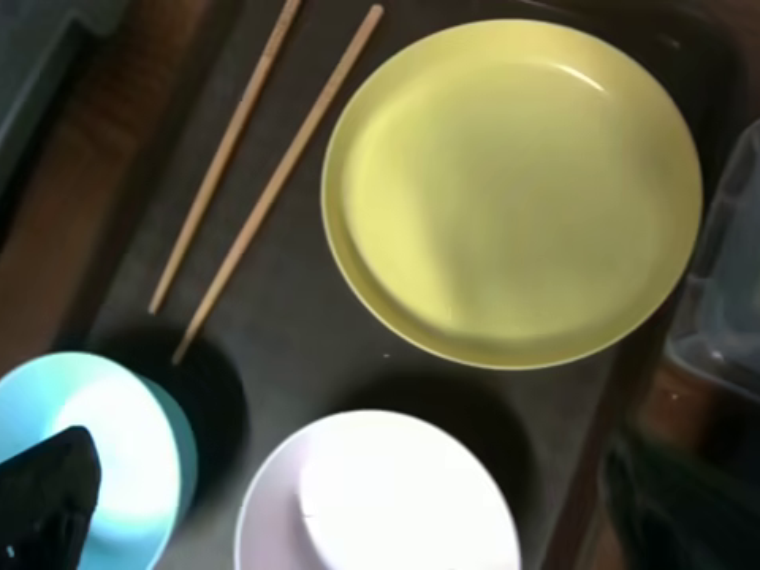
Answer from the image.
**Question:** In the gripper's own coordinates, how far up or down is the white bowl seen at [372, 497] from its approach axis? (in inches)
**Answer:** 5.2 in down

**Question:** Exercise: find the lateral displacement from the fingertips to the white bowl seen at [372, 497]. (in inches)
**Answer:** 0.6 in to the right

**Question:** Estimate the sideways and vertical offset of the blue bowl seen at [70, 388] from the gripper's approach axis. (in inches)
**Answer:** 5.7 in to the left, 3.7 in down

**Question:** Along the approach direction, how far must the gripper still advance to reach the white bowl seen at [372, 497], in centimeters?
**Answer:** 11.6 cm

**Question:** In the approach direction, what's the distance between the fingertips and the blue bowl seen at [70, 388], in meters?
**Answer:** 0.154 m

